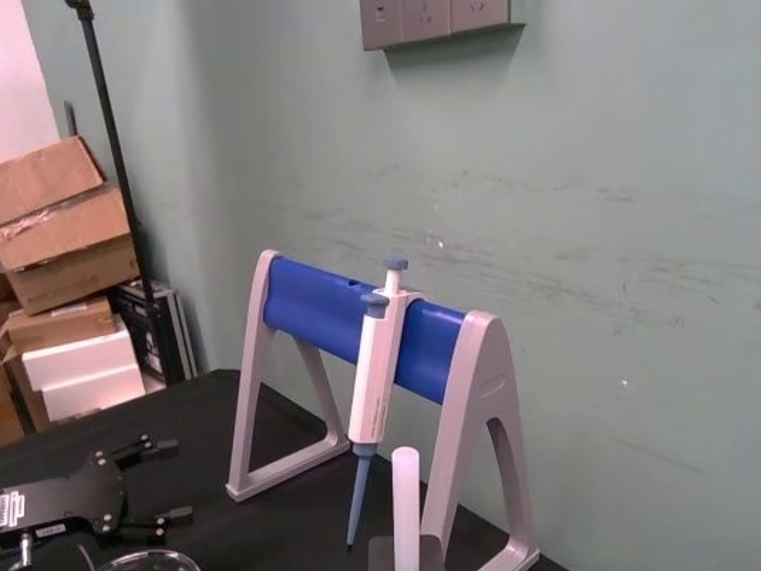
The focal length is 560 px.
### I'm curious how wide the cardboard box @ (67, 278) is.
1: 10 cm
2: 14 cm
2

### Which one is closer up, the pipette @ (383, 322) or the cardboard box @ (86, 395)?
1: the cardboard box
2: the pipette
2

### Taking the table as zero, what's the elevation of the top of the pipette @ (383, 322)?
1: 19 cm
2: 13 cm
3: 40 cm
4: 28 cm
4

